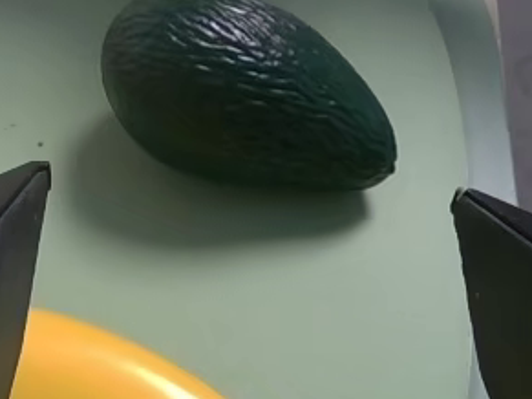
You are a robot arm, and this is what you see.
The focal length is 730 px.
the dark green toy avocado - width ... 0.057 metres
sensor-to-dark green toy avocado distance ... 0.215 metres
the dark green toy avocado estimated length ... 0.097 metres
